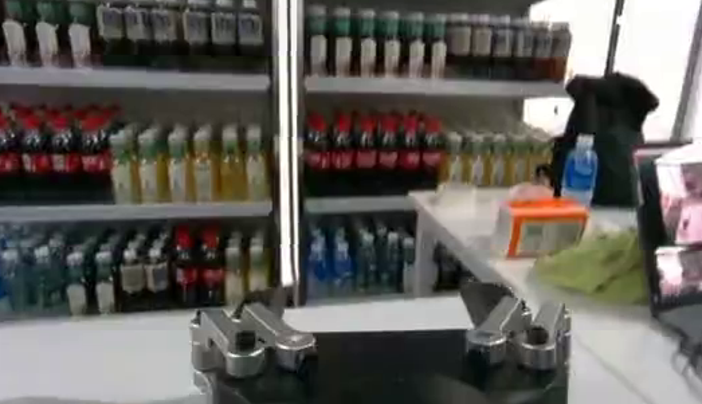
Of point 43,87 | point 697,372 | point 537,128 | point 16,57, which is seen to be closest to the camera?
point 697,372

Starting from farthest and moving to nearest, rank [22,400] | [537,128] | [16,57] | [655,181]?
[537,128] → [16,57] → [655,181] → [22,400]

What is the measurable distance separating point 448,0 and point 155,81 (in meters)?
1.00

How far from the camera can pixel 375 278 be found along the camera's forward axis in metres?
1.45

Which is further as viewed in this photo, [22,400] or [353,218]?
[353,218]

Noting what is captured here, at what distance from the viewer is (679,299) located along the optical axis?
60.0 cm

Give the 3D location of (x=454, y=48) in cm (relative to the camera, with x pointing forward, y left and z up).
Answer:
(133.8, -32.0, 47.3)

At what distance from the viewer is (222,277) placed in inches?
52.32

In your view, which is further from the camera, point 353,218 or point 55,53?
point 353,218

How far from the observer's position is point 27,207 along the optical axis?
1.17 meters

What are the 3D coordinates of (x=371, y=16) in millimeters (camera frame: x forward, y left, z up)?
(1266, -59, 539)

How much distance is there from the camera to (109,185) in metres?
1.25

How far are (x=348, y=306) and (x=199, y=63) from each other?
0.92 m

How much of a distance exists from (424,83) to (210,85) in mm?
615

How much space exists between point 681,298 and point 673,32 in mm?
2285

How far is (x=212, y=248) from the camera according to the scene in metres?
1.31

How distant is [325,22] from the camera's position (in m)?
1.25

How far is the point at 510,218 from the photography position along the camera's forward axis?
780 millimetres

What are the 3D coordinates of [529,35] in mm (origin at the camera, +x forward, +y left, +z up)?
(1370, -571, 532)

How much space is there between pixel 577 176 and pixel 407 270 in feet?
2.21

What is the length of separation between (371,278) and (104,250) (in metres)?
0.81

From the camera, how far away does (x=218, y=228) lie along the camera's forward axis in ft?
4.69

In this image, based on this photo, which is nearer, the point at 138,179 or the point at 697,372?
the point at 697,372
